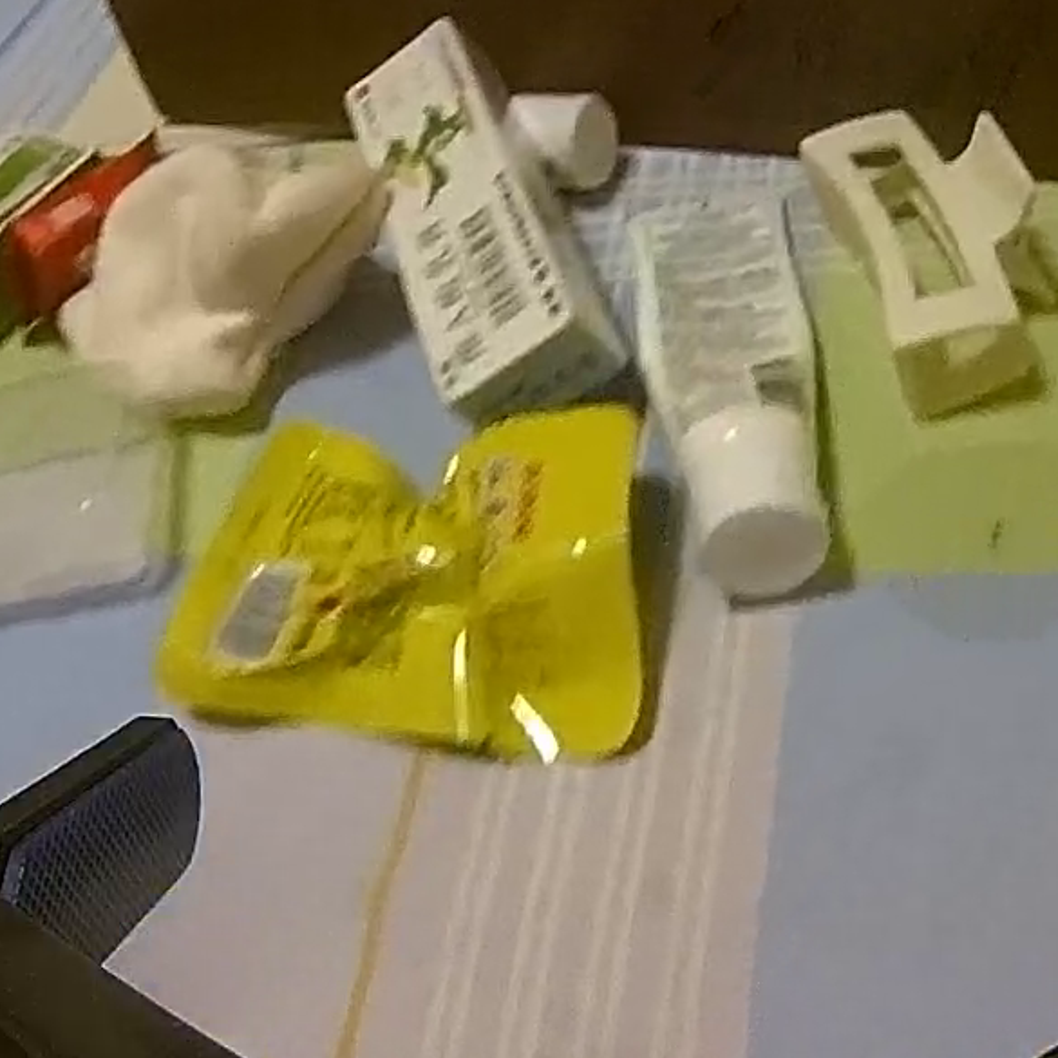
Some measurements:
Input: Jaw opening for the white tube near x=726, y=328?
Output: Around 3.7 cm across.
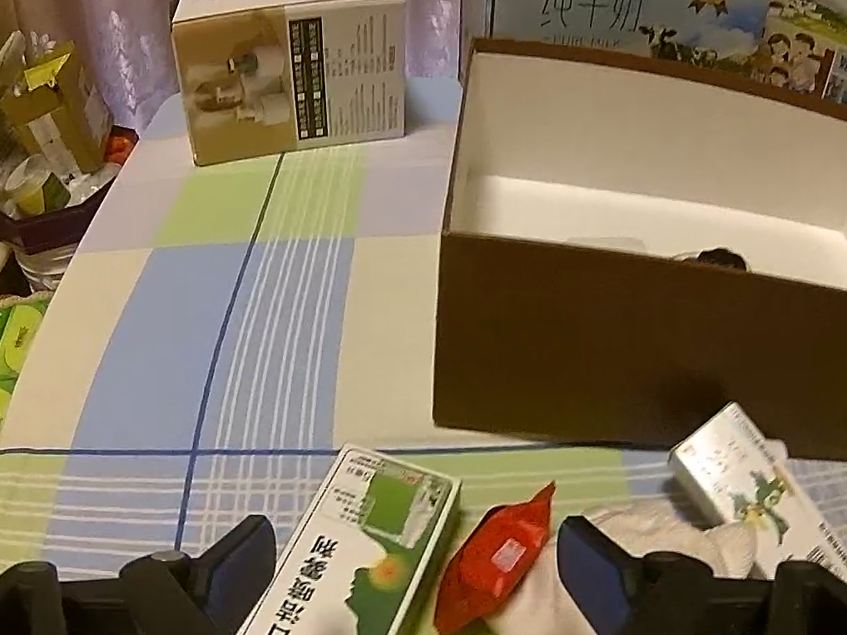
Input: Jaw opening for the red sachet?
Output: Around 2.6 cm across.
